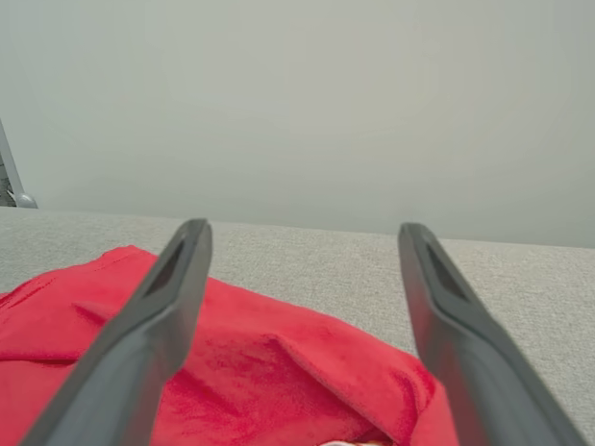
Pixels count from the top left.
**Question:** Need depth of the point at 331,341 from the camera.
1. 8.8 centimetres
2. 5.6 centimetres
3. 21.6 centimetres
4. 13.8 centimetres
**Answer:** 3

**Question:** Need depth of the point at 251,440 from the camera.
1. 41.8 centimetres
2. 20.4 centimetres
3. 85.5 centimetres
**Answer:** 2

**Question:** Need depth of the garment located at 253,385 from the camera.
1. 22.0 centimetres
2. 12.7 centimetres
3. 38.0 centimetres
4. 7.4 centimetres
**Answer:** 1

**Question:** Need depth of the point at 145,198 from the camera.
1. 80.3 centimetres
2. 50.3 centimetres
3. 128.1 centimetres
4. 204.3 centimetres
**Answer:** 1

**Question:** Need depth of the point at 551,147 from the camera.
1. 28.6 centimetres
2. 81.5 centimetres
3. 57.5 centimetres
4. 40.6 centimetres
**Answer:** 3

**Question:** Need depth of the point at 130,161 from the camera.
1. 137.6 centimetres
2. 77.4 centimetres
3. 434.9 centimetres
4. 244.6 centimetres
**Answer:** 2

